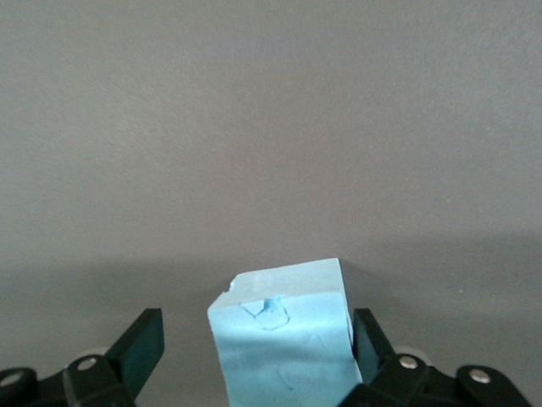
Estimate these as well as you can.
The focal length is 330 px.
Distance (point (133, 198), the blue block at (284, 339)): 12.9cm
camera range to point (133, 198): 20.6cm
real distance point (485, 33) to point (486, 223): 10.2cm
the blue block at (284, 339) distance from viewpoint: 14.0cm
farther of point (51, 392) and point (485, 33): Point (485, 33)
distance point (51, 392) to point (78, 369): 1.0cm
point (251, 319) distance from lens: 14.2cm
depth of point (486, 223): 18.1cm
